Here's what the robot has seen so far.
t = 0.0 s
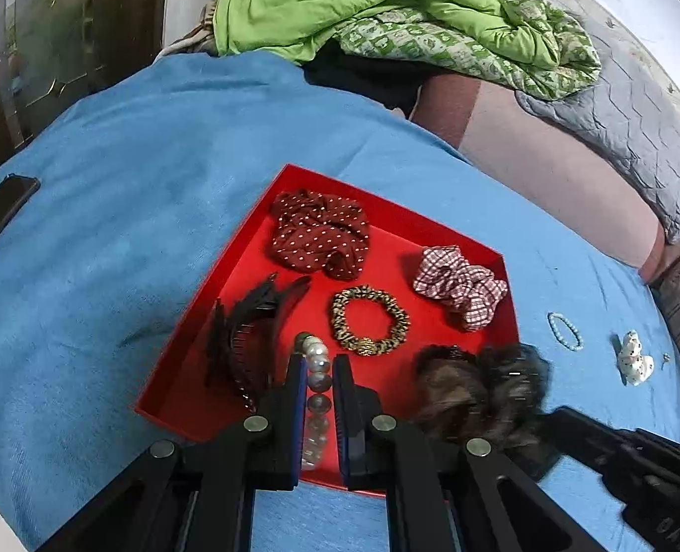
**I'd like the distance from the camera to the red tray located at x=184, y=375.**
0.156 metres.

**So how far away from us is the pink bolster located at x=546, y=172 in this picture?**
0.500 metres.

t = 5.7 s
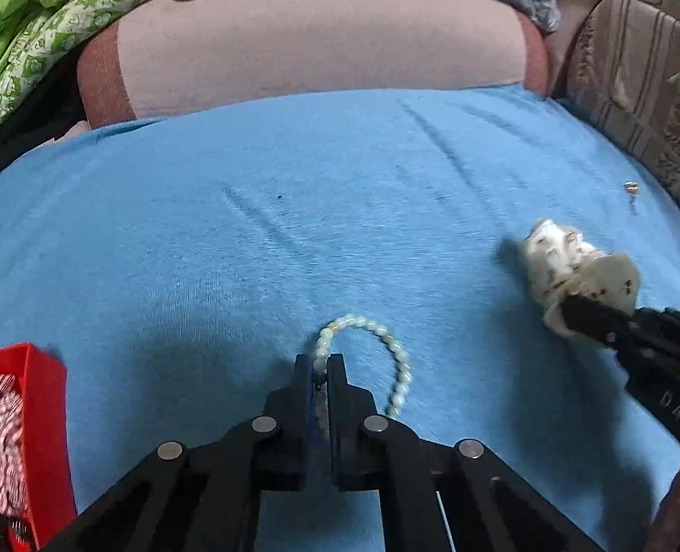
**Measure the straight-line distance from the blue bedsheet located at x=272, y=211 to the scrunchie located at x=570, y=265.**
0.188 metres.

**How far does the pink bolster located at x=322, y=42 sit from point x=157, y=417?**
0.421 metres.

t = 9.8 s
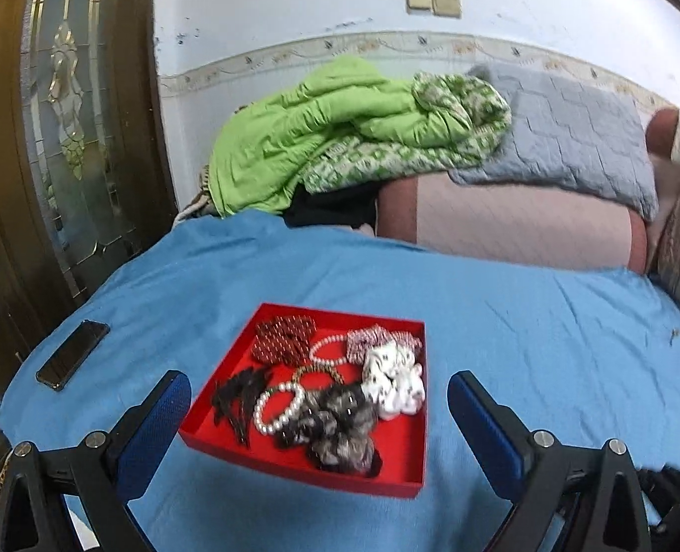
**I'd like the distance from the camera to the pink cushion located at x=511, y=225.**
0.630 metres.

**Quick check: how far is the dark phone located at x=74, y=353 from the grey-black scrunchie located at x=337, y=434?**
0.435 metres.

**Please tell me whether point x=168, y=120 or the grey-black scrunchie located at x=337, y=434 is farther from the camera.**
Point x=168, y=120.

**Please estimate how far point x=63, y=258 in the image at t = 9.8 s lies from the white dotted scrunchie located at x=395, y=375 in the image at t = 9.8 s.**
0.995 metres.

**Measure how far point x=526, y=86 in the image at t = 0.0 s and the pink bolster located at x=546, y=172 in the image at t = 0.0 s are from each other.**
0.181 metres.

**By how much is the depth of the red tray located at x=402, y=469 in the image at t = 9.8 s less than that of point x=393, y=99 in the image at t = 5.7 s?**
0.074 metres.

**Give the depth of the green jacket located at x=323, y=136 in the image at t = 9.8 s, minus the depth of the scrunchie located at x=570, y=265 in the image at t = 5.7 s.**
0.604 metres.

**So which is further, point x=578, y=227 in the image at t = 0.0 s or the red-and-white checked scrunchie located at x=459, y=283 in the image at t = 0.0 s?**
Point x=578, y=227 in the image at t = 0.0 s.

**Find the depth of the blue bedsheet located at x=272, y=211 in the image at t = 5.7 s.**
0.196 metres.

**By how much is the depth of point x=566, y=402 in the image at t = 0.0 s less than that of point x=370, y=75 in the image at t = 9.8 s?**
0.456 metres.

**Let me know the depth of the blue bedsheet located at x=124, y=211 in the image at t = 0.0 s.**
0.219 metres.

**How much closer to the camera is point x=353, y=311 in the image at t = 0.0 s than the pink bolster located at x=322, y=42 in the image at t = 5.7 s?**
0.083 metres.

